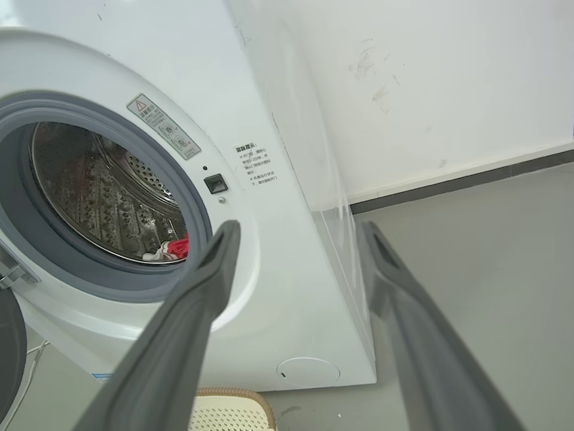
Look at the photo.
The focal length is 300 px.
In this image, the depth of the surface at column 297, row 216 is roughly 34 centimeters.
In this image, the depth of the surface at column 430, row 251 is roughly 77 centimeters.
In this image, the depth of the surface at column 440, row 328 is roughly 7 centimeters.
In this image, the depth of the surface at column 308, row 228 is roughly 35 centimeters.
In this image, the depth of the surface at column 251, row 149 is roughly 30 centimeters.
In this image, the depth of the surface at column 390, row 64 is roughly 76 centimeters.
